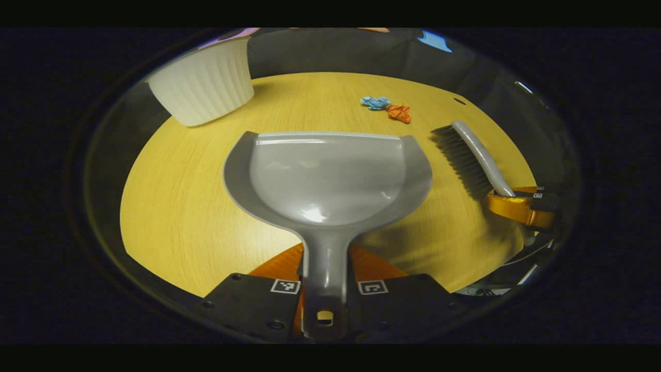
[request] What distance separates the spot at pixel (x=437, y=285) from the camera?
A. 12.1 cm B. 5.8 cm
[reply] B. 5.8 cm
[request] Let me know the depth of the spot at pixel (x=290, y=207).
A. 42.4 cm B. 16.1 cm C. 26.1 cm D. 68.8 cm
[reply] B. 16.1 cm
[request] distance camera the grey plastic dustpan seen at (x=327, y=178)
A. 17.8 cm B. 10.3 cm C. 3.5 cm D. 6.0 cm
[reply] A. 17.8 cm
[request] Depth ordering question: the spot at pixel (x=278, y=276) in front of the spot at pixel (x=337, y=177) relative to the camera?
A. No B. Yes
[reply] B. Yes
